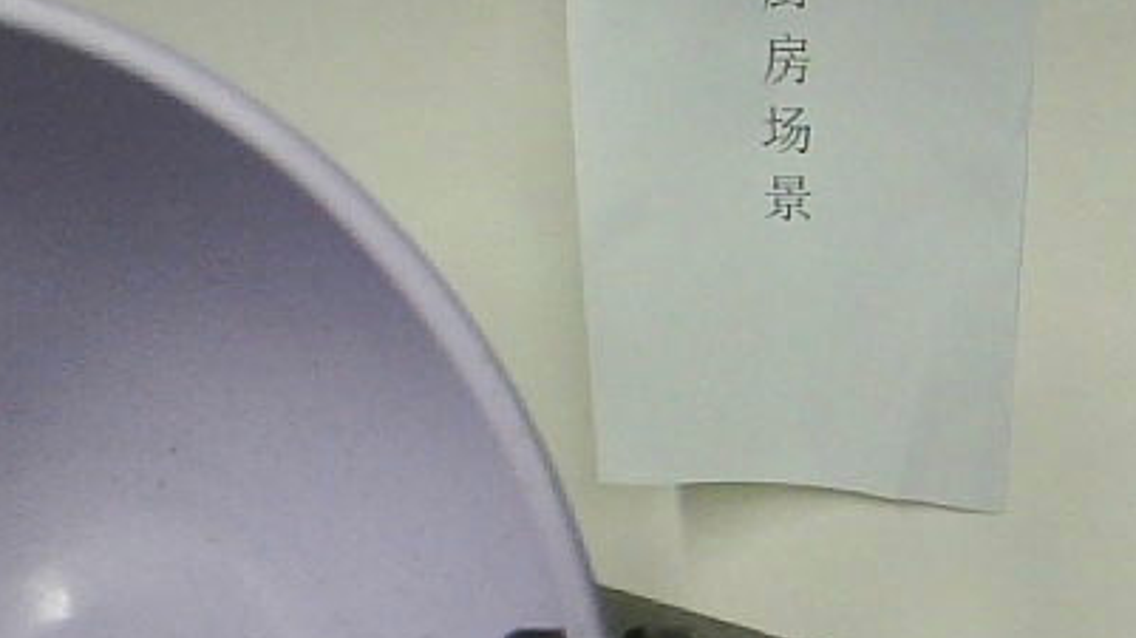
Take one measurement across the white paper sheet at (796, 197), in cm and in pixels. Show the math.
Physical size ≈ 20.6 cm
Edge pixels: (579, 197), (1024, 197)
Apparent size = 1024 - 579 = 445 px
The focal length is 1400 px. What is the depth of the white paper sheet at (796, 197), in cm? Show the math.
Depth = focal length × physical size / apparent size = 1400 × 20.6 / 445 = 64.8 cm
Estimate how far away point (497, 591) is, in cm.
14.7
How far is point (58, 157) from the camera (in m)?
0.14
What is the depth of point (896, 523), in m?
0.72
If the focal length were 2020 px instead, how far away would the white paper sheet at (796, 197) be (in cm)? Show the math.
Depth = focal length × physical size / apparent size = 2020 × 20.6 / 445 = 93.5 cm
